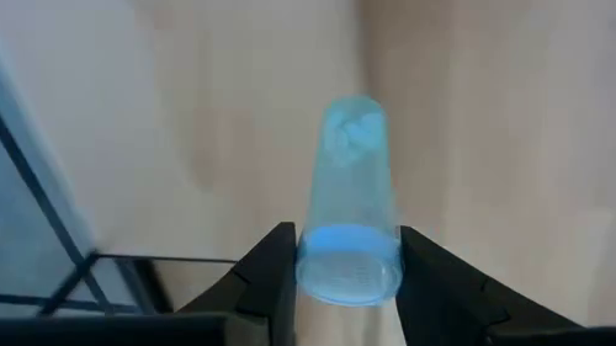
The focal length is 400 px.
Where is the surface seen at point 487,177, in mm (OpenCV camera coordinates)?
(106, 3, 233)

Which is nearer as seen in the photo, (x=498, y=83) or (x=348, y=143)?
(x=348, y=143)

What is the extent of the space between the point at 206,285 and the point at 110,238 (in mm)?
102

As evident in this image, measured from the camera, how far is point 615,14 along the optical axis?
0.178 m

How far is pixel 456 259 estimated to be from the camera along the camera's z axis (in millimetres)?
81

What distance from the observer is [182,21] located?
177 mm

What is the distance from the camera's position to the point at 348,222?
83 mm

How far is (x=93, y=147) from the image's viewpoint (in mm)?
226

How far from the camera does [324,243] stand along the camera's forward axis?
0.083 metres

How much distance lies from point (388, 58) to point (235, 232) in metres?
0.131

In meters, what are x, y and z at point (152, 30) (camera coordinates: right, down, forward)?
(-0.071, -0.065, 0.182)

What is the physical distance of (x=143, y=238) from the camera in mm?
257

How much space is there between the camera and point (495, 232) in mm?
251

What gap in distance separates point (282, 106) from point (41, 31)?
0.406 ft

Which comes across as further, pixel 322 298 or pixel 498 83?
pixel 498 83

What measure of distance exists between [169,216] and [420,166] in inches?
6.08

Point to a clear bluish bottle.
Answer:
(348, 202)

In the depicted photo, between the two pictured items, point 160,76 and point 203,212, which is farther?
point 203,212
